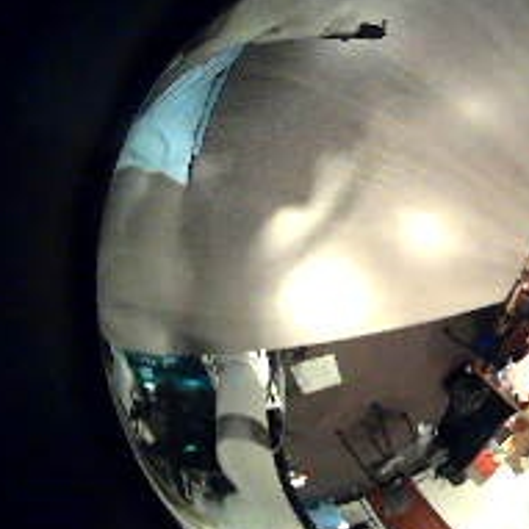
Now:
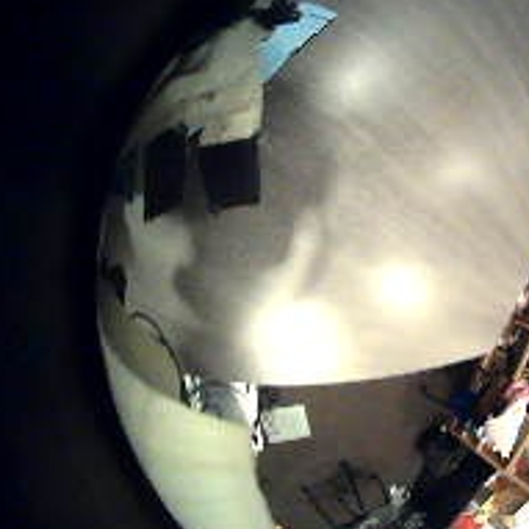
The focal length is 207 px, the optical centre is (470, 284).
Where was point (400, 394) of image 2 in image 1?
[427, 337]
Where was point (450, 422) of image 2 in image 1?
[474, 362]
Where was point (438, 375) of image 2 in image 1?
[462, 319]
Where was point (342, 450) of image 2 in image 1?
[373, 392]
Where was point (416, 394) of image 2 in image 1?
[442, 336]
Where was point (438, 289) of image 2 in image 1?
[435, 239]
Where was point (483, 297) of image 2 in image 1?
[491, 245]
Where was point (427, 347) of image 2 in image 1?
[429, 301]
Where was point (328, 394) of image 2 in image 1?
[357, 342]
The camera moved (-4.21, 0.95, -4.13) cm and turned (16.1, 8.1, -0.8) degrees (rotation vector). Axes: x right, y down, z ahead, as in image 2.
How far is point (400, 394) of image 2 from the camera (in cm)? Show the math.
In image 1: (427, 337)
Lens distortion: too large to triangulate
Depth by eye ≈ 139.9 cm
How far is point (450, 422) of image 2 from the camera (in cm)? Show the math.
In image 1: (474, 362)
Lens distortion: too large to triangulate
Depth by eye ≈ 201.4 cm
